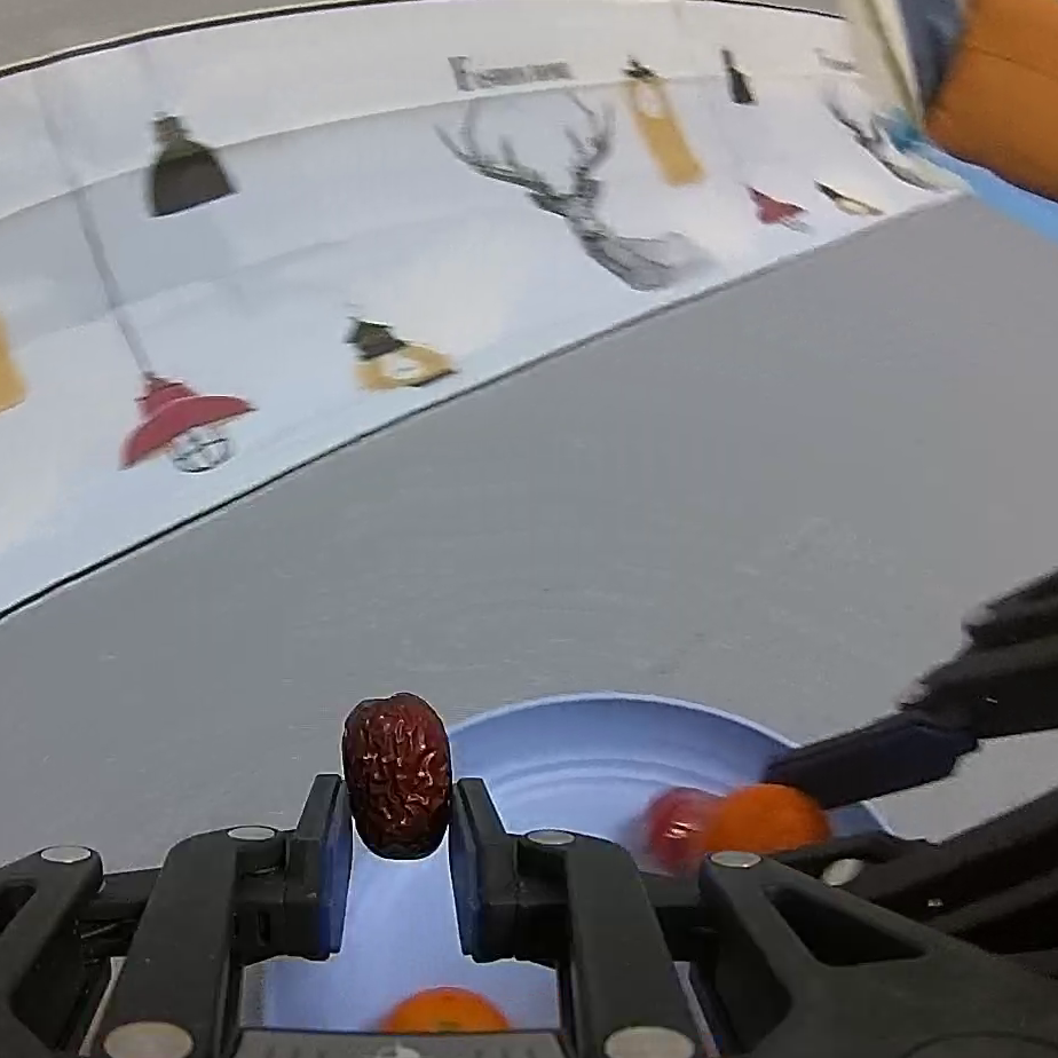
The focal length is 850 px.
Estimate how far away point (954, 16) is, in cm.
100.3
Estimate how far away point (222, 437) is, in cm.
45.5
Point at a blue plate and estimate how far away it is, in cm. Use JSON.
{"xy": [585, 764], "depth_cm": 28.5}
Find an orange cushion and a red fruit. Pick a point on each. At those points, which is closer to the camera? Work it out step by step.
Orange cushion: at (1056, 96), depth ≈ 85.3 cm
Red fruit: at (394, 743), depth ≈ 15.0 cm
Depths: 15.0 < 85.3
Answer: red fruit
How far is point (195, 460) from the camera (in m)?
0.442
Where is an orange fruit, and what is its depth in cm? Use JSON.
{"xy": [432, 1011], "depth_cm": 20.4}
